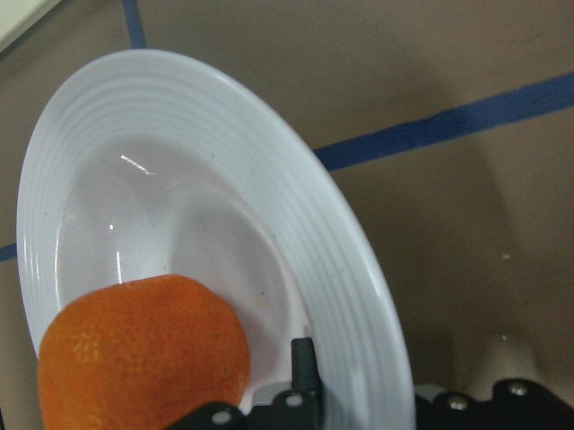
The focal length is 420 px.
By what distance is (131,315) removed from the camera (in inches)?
5.78

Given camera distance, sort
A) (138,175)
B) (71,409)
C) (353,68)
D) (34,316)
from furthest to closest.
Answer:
(34,316) → (138,175) → (353,68) → (71,409)

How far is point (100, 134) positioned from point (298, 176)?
99 mm

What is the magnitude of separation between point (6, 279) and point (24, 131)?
11.1 centimetres

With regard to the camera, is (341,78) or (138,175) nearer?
(341,78)

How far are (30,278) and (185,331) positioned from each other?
4.69 inches

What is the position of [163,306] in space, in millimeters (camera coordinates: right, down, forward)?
(-47, 35, 157)

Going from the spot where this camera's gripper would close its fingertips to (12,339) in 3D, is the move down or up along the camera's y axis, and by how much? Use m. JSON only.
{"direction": "down", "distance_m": 0.033}

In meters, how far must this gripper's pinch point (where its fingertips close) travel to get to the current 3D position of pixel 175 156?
0.099

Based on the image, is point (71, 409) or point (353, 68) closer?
point (71, 409)

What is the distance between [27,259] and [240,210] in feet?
0.421

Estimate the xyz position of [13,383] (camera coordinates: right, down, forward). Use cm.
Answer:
(-20.7, 12.7, 31.1)

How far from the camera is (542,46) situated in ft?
0.409

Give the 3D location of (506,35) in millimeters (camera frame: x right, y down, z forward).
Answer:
(68, -56, 129)

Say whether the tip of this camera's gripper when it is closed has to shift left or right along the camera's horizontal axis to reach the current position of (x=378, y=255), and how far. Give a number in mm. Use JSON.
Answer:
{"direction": "right", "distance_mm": 22}

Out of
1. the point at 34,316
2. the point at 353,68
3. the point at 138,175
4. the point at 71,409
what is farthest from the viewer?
the point at 34,316

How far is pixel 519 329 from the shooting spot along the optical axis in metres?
0.137

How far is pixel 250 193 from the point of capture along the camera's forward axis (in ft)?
0.463

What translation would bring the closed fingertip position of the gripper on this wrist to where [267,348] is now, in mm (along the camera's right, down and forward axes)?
(-21, -1, 17)

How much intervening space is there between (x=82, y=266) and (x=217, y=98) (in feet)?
0.412

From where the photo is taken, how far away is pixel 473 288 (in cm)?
14.2

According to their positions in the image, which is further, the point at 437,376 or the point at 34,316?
the point at 34,316

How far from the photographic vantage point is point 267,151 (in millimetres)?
135

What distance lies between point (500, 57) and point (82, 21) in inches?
8.17

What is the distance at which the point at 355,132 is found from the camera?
0.512 feet

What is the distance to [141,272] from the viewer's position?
21.1cm

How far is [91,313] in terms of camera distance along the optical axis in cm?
14.5
